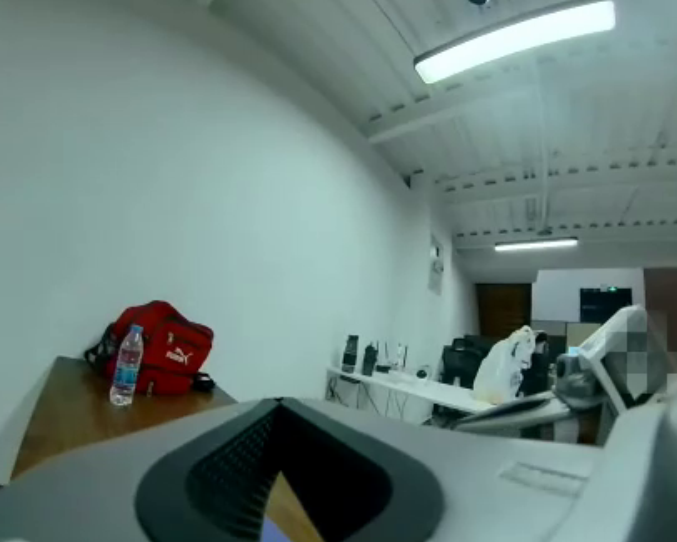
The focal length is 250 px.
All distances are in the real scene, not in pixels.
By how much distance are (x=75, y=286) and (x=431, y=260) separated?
2.754m

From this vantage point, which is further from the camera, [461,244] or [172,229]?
[461,244]

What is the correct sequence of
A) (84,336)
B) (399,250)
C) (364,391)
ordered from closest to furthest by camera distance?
(84,336), (364,391), (399,250)

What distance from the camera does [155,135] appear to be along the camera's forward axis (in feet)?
2.583

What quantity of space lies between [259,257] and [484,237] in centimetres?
422.4

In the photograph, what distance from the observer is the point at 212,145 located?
1.001m

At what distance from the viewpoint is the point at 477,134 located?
2139 millimetres

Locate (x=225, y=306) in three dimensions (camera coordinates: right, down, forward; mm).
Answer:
(-499, 159, 1043)

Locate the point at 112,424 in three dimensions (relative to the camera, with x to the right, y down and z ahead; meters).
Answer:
(-0.458, 0.336, 0.339)

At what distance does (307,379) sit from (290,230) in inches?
35.45

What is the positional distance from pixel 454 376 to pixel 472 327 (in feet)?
10.145

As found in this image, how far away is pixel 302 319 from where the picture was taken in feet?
4.711

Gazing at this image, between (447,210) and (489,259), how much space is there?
1897mm

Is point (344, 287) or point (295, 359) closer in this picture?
point (295, 359)

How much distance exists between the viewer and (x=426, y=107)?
6.014 ft

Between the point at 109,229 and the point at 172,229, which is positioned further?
the point at 172,229

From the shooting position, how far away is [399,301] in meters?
2.499

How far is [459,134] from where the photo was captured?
85.55 inches

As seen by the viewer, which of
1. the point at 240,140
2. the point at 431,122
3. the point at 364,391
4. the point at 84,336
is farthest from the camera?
the point at 431,122

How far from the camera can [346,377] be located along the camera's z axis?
5.093 ft

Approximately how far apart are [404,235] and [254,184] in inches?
72.03

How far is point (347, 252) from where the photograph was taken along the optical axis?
5.935 ft

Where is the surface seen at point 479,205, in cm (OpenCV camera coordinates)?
(175.2, -78.8, 304.6)
